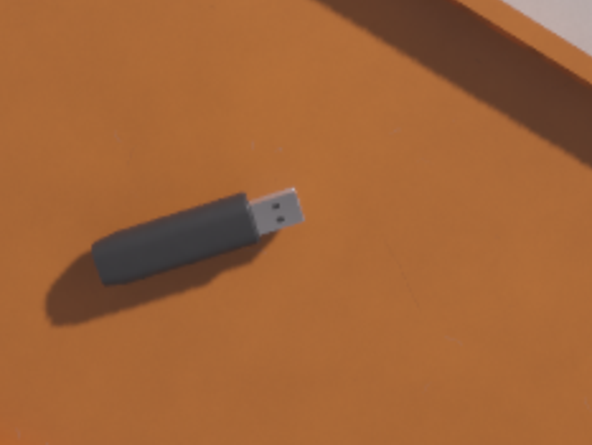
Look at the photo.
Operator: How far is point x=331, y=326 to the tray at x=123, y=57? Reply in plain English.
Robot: Between point x=331, y=326 and the tray at x=123, y=57, the distance is 8.9 cm.
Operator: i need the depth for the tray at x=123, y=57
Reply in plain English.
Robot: Seen from the camera, the tray at x=123, y=57 lies at a depth of 19.8 cm.
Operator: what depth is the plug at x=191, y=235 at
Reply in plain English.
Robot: The camera is separated from the plug at x=191, y=235 by 19.9 cm.
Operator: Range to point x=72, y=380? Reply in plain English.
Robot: Along the camera's viewing axis, point x=72, y=380 is 21.8 cm out.
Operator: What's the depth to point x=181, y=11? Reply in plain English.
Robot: By my estimate, point x=181, y=11 is 19.6 cm from the camera.
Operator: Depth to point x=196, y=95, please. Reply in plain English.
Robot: The depth of point x=196, y=95 is 20.2 cm.
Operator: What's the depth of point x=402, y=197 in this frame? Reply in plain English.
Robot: Seen from the camera, point x=402, y=197 lies at a depth of 21.4 cm.
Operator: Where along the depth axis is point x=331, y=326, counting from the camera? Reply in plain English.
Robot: Point x=331, y=326 is at a depth of 22.1 cm.
